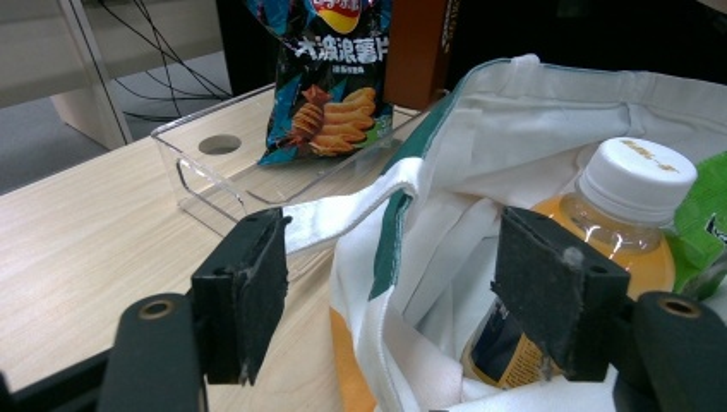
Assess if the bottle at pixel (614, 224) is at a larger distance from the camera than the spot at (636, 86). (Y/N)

N

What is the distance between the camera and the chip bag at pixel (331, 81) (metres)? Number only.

0.345

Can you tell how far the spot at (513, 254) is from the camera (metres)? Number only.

0.094

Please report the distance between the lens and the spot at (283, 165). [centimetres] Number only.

41.7

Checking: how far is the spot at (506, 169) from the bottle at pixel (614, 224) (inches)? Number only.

7.6

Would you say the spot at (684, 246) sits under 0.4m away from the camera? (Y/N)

Y

